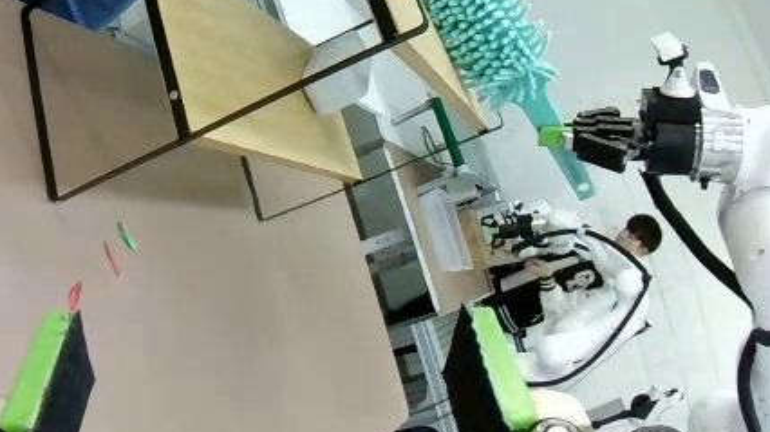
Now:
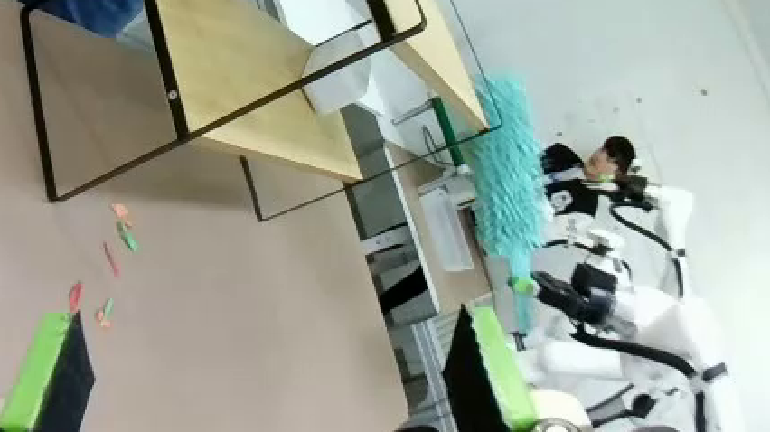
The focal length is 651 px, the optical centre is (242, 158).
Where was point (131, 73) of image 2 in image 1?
[131, 72]
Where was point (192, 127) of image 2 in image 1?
[193, 127]
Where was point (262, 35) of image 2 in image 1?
[263, 35]
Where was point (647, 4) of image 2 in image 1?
[647, 4]
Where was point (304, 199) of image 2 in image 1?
[304, 199]
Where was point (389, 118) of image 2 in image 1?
[389, 118]
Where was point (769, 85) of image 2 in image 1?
[768, 86]
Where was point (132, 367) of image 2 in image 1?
[132, 368]
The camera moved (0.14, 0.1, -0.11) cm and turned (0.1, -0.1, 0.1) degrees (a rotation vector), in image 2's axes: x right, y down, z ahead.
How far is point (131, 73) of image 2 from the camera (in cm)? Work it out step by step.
Same point in image 1: (131, 72)
Lens distortion: small
With the camera's turn undone = (131, 72) rotated by (-0.1, 0.1, -0.1) degrees = (132, 73)
Shift in x = 132 − 131 = 1 px, too small to triangulate
Estimated depth ≈ 82.1 cm
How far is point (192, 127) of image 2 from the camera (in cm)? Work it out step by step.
Same point in image 1: (193, 127)
Lens distortion: small
With the camera's turn undone = (193, 127) rotated by (-0.1, 0.1, -0.1) degrees = (194, 128)
Shift in x = 194 − 192 = 2 px, too small to triangulate
Estimated depth ≈ 52.7 cm
